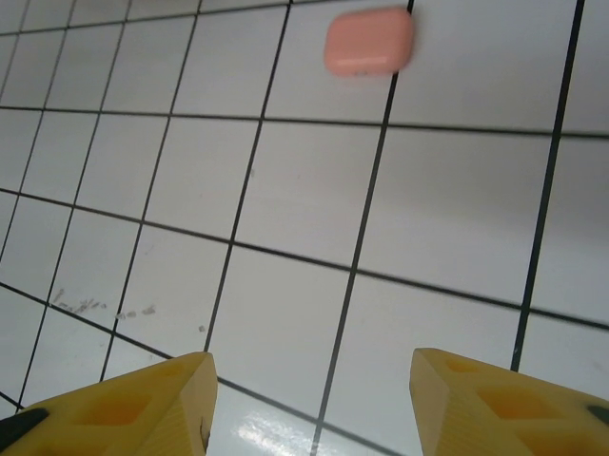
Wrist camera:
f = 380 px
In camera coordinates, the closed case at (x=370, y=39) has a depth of 9.7 inches.
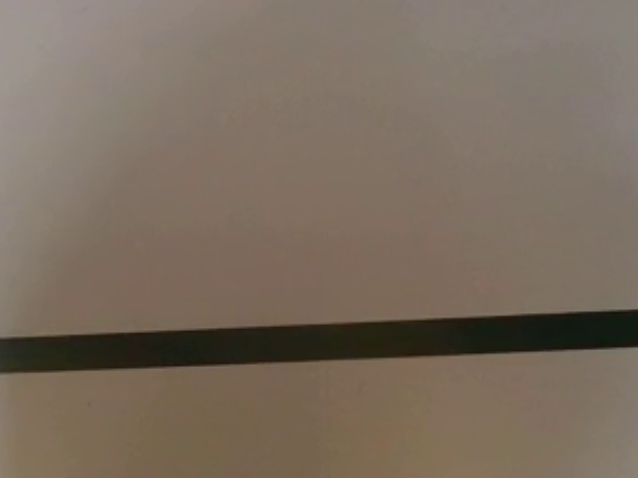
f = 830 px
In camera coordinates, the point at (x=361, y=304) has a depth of 3.3 inches.
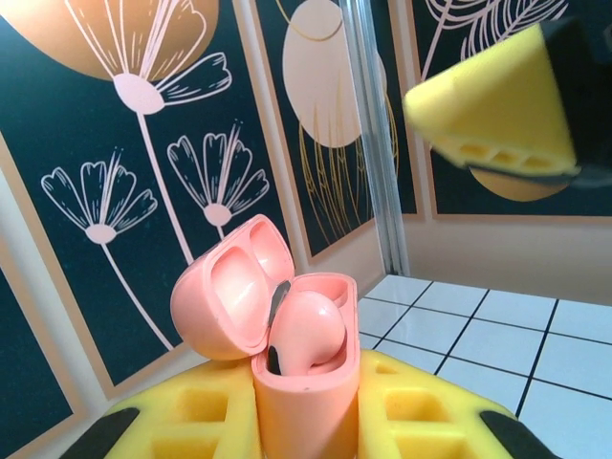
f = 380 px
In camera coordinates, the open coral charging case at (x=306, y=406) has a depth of 2.6 inches.
